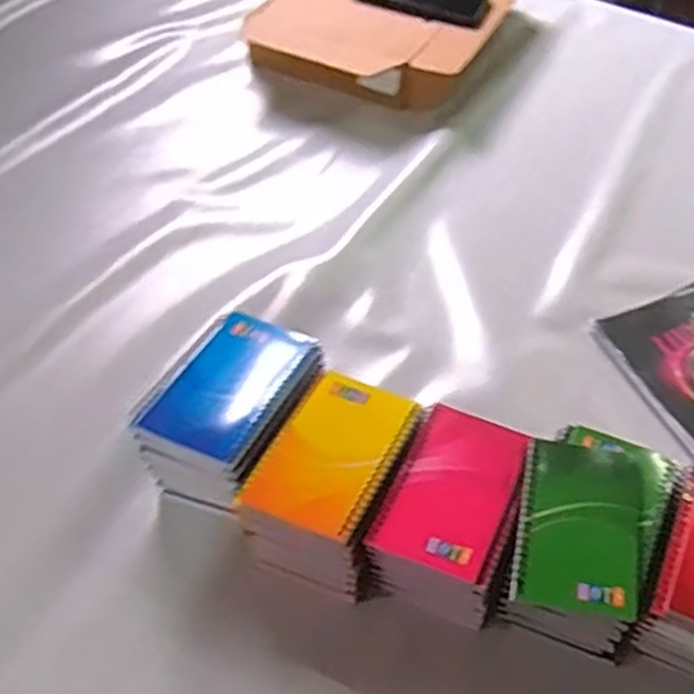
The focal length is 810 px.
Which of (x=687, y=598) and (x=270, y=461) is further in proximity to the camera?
(x=270, y=461)

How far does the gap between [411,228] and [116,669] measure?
0.498 meters

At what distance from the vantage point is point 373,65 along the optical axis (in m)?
0.989

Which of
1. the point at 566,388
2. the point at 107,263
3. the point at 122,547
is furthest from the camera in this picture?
the point at 107,263

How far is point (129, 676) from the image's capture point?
1.888ft

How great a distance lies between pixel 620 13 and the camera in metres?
1.127

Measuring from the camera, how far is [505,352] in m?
0.761

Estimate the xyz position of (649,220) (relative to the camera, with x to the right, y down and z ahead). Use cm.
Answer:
(33.1, -13.9, 85.3)

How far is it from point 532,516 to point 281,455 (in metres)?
0.185

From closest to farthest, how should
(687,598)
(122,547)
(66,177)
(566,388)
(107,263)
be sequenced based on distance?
1. (687,598)
2. (122,547)
3. (566,388)
4. (107,263)
5. (66,177)

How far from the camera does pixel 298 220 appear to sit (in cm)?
85.9

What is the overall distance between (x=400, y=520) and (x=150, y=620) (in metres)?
0.194

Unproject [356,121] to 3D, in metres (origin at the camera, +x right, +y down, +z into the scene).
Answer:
(0.016, -0.275, 1.013)

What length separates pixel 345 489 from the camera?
1.868ft

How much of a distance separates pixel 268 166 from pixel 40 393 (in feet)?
1.137

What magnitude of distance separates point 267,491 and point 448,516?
12.7cm

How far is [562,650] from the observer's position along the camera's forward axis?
56.2 centimetres

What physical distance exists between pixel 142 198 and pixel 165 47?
10.44 inches

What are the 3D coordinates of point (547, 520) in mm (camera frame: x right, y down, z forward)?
(139, 120, 542)

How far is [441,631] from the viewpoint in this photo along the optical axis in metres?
0.586

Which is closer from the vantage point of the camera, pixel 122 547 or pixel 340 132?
pixel 122 547

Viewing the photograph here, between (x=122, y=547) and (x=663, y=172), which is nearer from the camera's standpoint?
(x=122, y=547)

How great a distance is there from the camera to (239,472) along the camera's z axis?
600 millimetres
